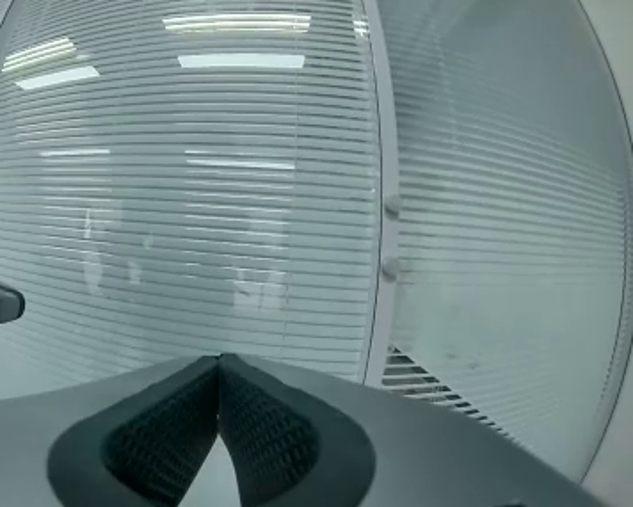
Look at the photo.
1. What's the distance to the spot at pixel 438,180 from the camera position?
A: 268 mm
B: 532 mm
B
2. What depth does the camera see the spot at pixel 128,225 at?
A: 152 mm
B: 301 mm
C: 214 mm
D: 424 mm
D
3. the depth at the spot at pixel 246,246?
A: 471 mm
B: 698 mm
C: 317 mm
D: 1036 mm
A
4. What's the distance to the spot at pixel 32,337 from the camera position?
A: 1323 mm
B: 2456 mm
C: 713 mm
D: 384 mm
D
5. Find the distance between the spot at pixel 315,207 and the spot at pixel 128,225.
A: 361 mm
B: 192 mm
A
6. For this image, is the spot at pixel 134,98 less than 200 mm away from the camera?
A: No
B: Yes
A
